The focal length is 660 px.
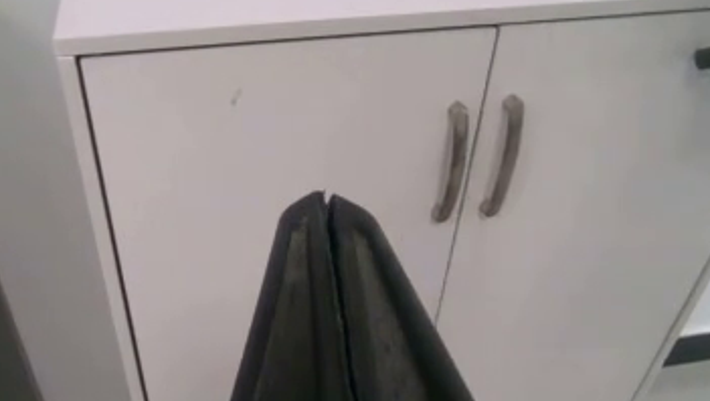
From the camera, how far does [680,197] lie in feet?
2.16

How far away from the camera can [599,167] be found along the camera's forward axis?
60.9 centimetres

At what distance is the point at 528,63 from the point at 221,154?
9.44 inches

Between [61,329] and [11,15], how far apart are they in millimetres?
439

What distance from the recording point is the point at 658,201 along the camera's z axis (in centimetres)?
65.4

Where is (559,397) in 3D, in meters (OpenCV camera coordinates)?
(0.248, 0.245, 0.833)

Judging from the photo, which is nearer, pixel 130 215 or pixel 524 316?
pixel 130 215

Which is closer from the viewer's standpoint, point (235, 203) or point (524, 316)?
point (235, 203)

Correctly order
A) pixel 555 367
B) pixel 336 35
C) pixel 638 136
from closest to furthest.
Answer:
1. pixel 336 35
2. pixel 638 136
3. pixel 555 367

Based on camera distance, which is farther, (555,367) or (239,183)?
(555,367)

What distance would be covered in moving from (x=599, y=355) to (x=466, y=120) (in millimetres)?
417

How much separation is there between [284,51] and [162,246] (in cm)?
19.1

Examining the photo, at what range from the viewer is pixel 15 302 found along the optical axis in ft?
2.70

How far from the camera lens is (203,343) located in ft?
2.01

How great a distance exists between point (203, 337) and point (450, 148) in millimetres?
286

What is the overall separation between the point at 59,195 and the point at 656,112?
0.63 metres

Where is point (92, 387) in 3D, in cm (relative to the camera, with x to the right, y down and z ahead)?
(-40.4, 28.7, 94.8)

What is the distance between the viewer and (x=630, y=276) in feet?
2.34

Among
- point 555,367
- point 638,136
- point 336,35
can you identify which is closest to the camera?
point 336,35

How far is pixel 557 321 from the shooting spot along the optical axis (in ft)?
2.40

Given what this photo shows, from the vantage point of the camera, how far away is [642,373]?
2.753 feet

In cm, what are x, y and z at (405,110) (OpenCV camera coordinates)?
(3.5, -6.5, 50.1)

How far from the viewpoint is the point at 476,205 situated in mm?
594
